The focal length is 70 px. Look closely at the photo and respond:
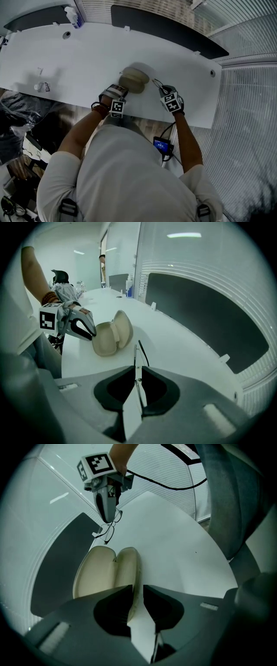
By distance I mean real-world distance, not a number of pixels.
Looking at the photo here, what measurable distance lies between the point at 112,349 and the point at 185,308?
1.343 ft

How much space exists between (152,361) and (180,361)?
4.47 inches

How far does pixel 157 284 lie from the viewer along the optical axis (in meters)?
0.369

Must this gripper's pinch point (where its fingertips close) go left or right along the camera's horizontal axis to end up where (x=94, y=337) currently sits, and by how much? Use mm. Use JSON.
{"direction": "left", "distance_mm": 158}

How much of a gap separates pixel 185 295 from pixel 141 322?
28.5cm

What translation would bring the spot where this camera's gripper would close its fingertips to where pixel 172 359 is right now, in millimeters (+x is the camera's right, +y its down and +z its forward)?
(132, 48, 113)

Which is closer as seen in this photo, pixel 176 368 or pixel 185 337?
pixel 176 368

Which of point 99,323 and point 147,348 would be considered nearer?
point 147,348

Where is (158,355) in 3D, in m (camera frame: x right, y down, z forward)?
(0.071, 0.084, 0.230)

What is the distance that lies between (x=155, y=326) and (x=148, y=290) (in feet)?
1.012

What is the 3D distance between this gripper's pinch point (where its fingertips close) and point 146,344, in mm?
156

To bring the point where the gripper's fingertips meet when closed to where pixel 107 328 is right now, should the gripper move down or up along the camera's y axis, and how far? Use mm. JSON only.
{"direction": "up", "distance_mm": 72}

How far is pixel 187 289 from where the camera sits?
0.816 feet

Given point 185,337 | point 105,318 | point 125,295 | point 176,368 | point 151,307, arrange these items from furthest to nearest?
point 125,295
point 151,307
point 105,318
point 185,337
point 176,368

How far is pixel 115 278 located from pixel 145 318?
3.144 feet

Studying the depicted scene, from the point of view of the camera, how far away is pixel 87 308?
448 mm

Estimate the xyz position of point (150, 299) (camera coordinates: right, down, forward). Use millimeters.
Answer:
(91, -258, 468)

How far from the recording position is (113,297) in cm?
67.0

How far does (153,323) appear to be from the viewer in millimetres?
360

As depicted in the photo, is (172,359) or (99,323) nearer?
(172,359)

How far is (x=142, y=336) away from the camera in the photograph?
0.948 ft

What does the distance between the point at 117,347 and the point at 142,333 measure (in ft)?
0.420

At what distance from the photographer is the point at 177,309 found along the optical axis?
13.38 inches

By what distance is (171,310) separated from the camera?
375 millimetres

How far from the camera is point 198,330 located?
0.286 metres

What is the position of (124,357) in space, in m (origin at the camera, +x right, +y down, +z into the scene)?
(-0.049, 0.086, 0.216)

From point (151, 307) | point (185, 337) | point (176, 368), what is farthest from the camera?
point (151, 307)
